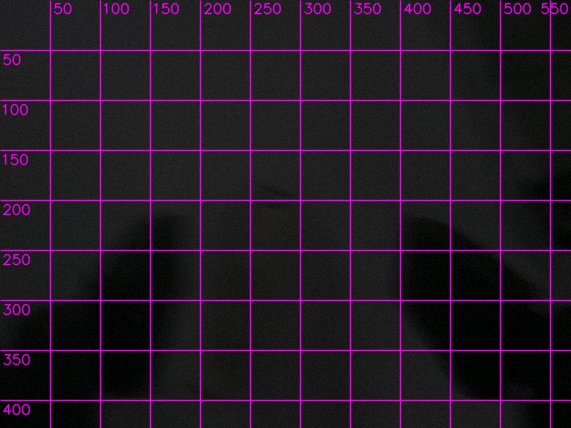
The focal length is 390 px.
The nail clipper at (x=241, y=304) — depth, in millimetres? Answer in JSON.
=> {"result_mm": 122}
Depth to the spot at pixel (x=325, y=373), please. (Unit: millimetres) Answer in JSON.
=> {"result_mm": 129}
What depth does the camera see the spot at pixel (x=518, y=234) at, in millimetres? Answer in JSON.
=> {"result_mm": 150}
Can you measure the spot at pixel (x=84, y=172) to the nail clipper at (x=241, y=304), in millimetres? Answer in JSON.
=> {"result_mm": 71}
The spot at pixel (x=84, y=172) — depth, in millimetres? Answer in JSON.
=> {"result_mm": 130}
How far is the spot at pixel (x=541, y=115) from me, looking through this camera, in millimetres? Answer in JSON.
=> {"result_mm": 146}
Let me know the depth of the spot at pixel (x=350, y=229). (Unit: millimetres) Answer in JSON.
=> {"result_mm": 140}
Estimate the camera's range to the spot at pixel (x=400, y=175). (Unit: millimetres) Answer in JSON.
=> {"result_mm": 147}
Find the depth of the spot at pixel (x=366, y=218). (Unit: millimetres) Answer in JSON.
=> {"result_mm": 142}
